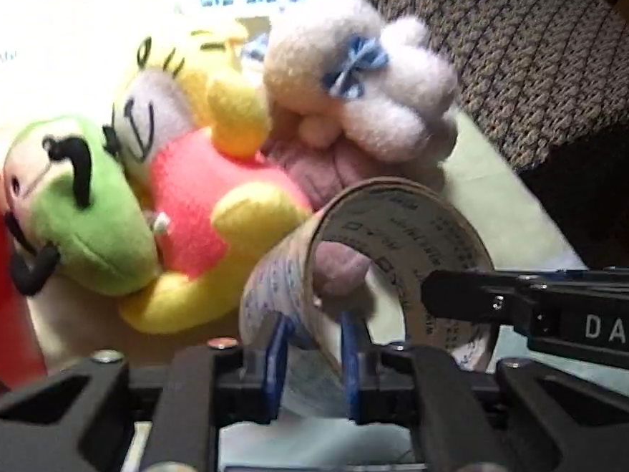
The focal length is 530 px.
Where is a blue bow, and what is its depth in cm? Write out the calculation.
Pixel: (366, 53)
Edges: (336, 97), (376, 38)
Size in pixels = √((376 - 336)² + (97 - 38)²) = 71 px
True size ≈ 4.4 cm
Distance from the camera = focal length × true size / size in pixels = 530 × 4.4 / 71 = 32.8 cm
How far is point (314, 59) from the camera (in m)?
0.31
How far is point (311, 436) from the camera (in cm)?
28.8
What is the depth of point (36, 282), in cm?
24.5
